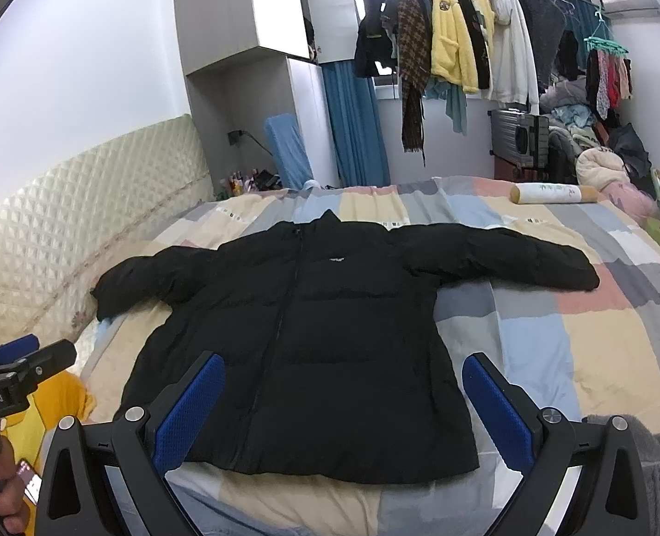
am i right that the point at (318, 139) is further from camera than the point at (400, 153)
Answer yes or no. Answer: No.
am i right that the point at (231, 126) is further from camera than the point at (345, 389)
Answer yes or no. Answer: Yes.
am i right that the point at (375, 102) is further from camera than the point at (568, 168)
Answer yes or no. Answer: Yes.
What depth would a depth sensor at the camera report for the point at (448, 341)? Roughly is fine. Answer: 42 cm.
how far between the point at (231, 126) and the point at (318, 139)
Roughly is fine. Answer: 61 cm.
